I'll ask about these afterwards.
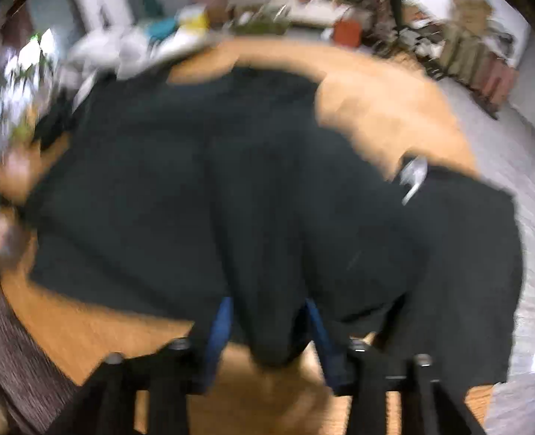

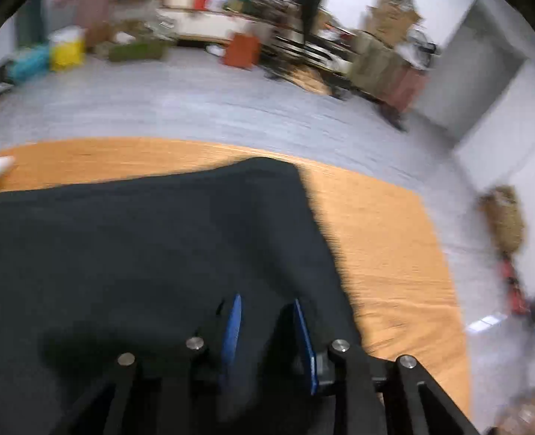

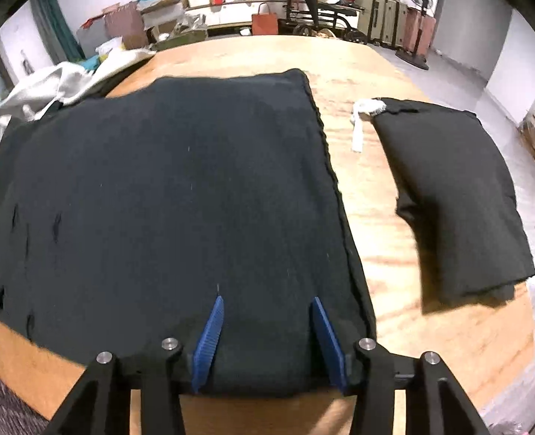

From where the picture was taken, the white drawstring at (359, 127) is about 0.22 m away.
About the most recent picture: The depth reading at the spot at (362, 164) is 0.19 m.
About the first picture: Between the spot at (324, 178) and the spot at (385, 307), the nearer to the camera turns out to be the spot at (385, 307).
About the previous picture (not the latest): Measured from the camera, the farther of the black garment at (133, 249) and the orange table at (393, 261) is the orange table.
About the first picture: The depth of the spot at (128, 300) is 0.12 m.
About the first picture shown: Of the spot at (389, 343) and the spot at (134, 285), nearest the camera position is the spot at (389, 343).
